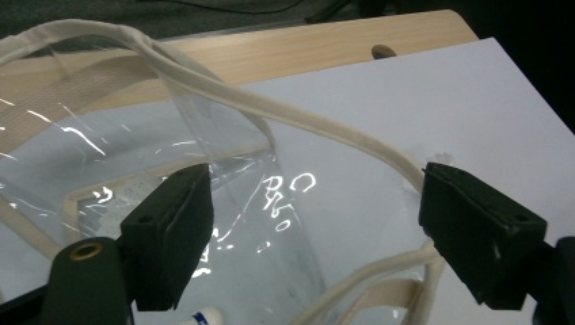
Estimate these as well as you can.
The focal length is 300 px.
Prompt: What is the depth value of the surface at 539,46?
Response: 64.1 centimeters

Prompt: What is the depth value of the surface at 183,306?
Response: 25.8 centimeters

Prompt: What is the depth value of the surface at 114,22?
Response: 115.0 centimeters

